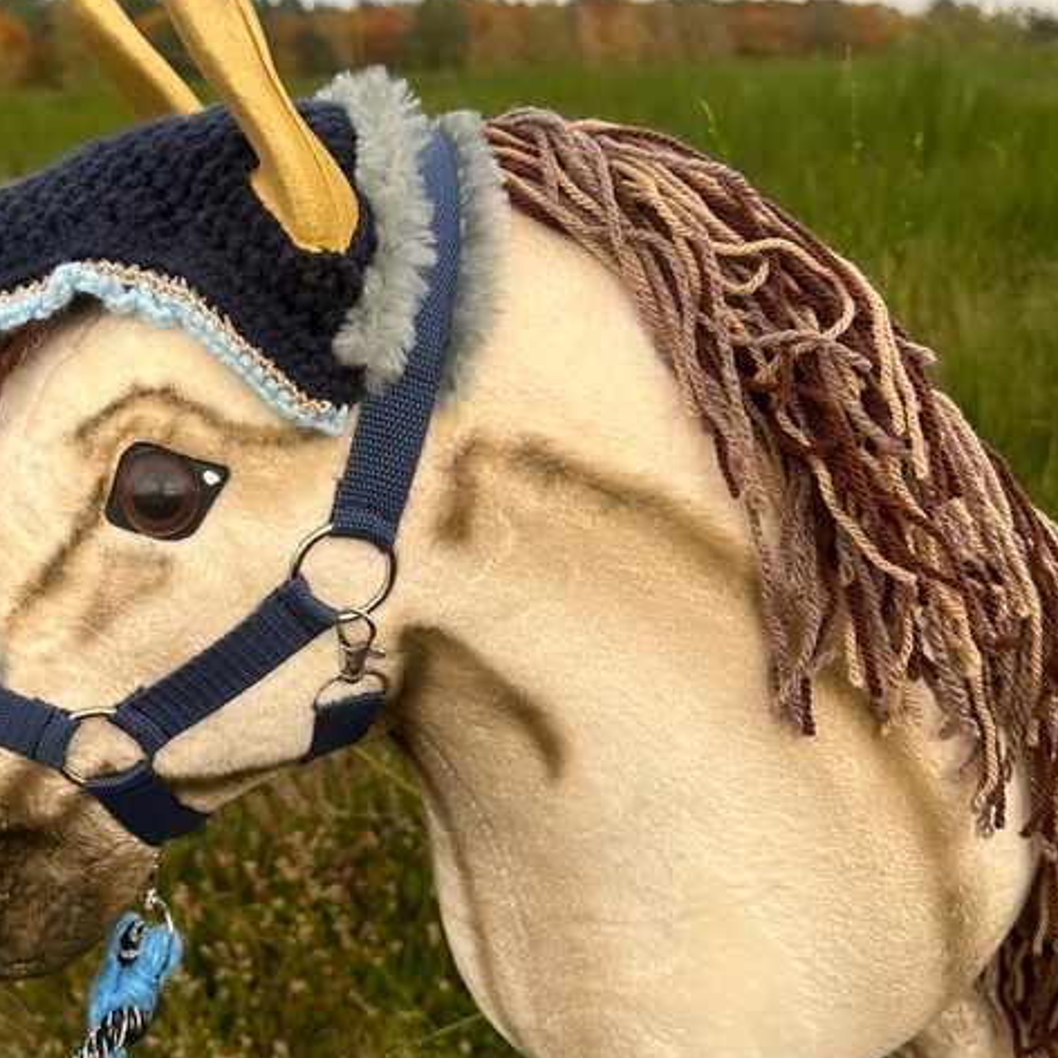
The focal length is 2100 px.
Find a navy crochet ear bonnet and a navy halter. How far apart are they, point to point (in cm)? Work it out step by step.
Navy crochet ear bonnet: pixel (200, 249), depth ≈ 63.5 cm
Navy halter: pixel (247, 635), depth ≈ 66.3 cm
Offset in the image plane ≈ 11.8 cm
Depth offset = 66.3 − 63.5 = 2.8 cm
Total distance = √(offset in the image plane² + depth offset²) = √(11.8² + 2.8²) = 12.1 cm
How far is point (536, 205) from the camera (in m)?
0.672
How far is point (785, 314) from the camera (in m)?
0.667
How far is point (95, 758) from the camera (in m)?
0.675
